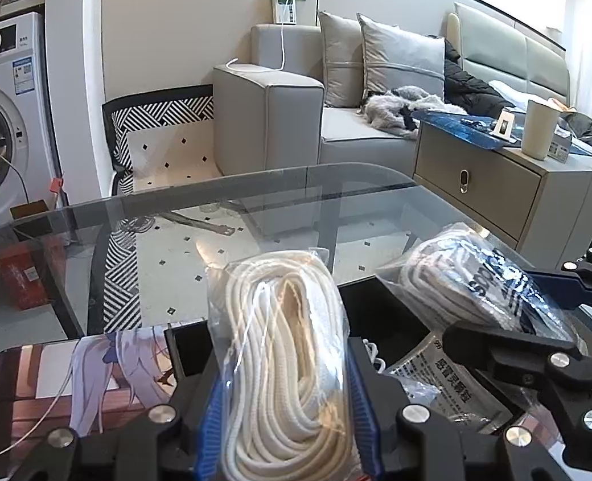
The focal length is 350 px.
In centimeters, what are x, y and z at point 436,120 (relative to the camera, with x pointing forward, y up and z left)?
(84.8, 32.4, -37.7)

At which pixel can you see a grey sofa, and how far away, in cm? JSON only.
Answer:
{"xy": [293, 107], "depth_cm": 95.0}

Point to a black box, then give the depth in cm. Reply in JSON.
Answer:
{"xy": [384, 312], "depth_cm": 22.4}

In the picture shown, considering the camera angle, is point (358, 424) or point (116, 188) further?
point (116, 188)

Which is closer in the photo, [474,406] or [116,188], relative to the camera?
[474,406]

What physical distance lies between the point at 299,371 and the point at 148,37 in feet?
5.430

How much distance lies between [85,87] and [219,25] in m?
0.780

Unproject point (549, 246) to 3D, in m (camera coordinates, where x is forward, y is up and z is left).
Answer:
(0.780, -0.007, -0.699)

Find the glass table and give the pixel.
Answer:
(156, 226)

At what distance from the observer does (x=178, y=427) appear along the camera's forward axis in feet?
0.239

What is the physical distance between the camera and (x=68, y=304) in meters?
0.270

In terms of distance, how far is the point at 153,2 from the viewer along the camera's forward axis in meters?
1.194

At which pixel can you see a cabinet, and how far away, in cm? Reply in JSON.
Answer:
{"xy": [509, 186], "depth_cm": 69.4}

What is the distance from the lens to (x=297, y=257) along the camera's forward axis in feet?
0.447

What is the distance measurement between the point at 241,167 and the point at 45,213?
915 mm

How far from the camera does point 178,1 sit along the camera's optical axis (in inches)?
48.82

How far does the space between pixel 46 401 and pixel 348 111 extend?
1445 mm

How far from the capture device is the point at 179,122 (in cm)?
154.2

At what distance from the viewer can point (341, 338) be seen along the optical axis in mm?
114

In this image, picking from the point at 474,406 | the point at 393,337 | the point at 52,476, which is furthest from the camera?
the point at 393,337

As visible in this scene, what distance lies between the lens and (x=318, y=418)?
0.310 ft

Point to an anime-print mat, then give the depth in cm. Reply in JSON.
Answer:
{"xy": [65, 391], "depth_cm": 19.2}
